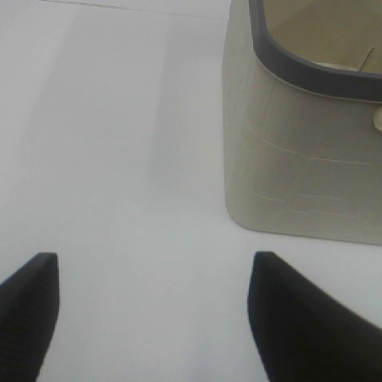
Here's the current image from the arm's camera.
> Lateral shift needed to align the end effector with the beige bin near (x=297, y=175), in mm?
126 to the right
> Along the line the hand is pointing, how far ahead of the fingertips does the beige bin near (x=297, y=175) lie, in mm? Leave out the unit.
212
